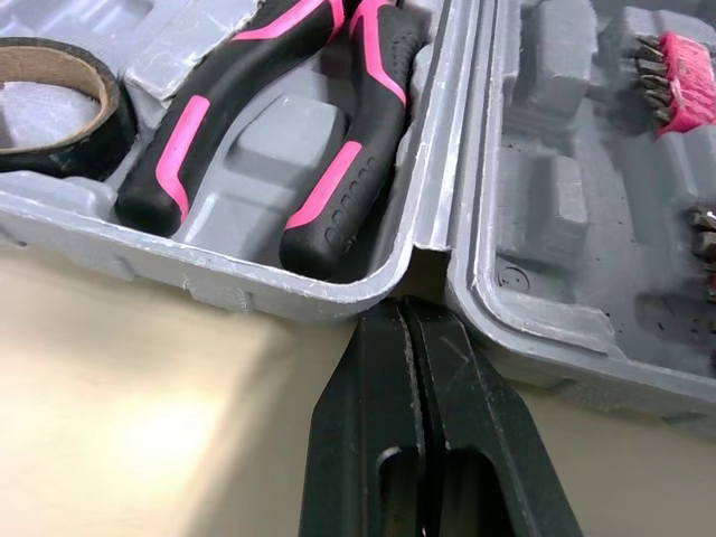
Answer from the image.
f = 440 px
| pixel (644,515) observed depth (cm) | 8.0 |
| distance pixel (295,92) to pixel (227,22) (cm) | 2.6 |
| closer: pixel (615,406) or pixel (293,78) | pixel (615,406) |
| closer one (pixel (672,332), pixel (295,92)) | pixel (672,332) |
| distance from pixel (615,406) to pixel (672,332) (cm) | 2.6 |
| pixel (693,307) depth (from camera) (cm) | 10.2 |
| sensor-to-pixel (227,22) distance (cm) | 11.9 |
